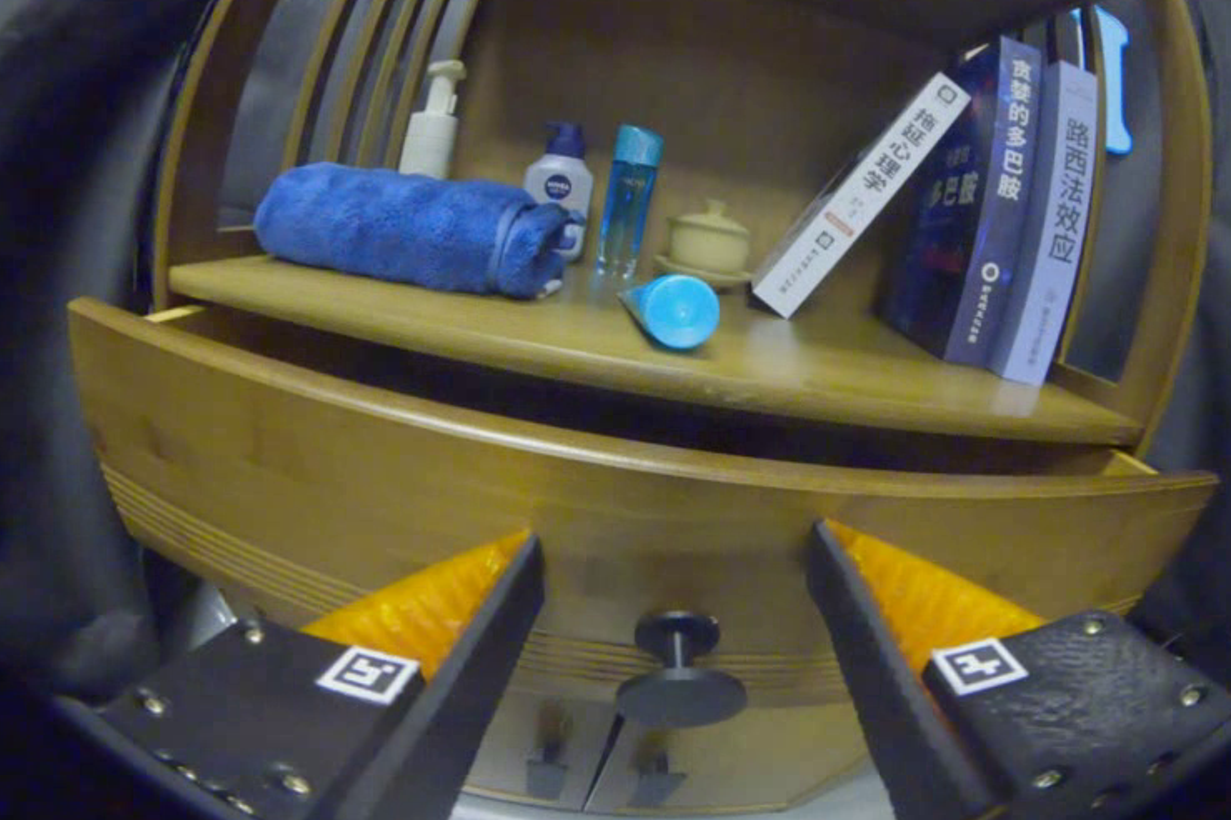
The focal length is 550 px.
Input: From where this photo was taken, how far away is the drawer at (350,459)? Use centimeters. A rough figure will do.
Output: Approx. 14 cm
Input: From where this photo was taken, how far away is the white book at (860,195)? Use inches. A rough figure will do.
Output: Approx. 14 in
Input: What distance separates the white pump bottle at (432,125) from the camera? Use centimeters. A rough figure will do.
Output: Approx. 39 cm
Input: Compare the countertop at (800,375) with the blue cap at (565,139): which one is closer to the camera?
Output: The countertop
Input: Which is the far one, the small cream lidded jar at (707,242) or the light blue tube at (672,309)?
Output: The small cream lidded jar
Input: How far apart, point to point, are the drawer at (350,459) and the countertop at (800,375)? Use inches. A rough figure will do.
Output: Approx. 7 in
